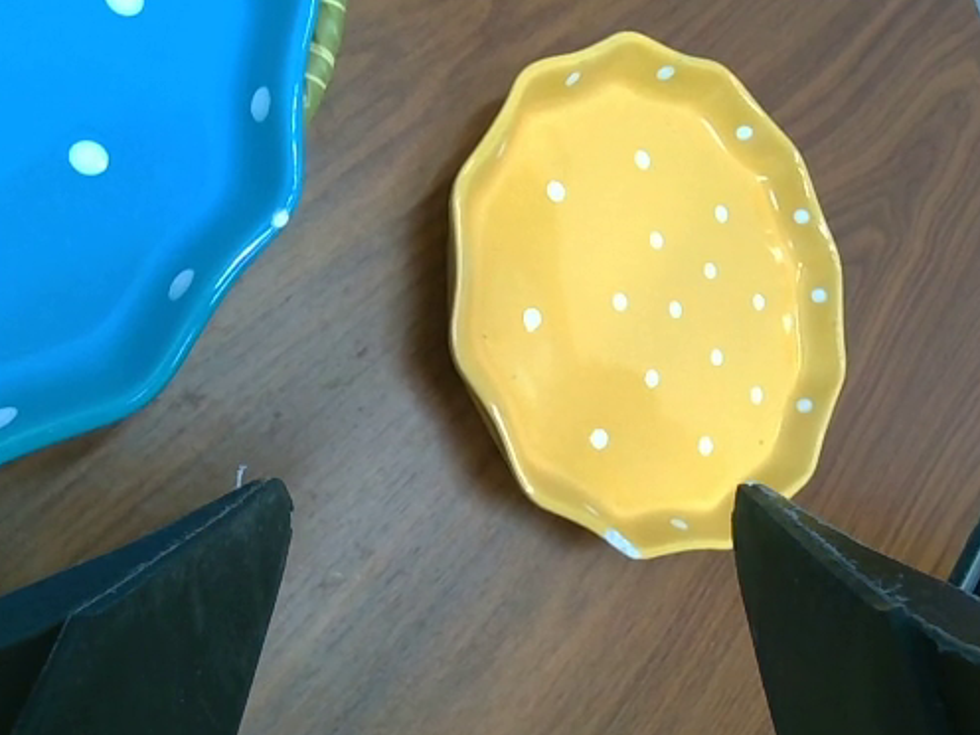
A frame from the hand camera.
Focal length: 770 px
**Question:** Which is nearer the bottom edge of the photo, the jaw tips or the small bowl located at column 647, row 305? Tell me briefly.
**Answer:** The jaw tips are closer to the bottom edge than the small bowl located at column 647, row 305.

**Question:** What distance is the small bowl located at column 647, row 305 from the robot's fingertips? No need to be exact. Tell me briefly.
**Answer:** Around 163 mm, I'd say.

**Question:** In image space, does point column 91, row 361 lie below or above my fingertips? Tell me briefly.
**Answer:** In the photo, point column 91, row 361 is above the fingertips.

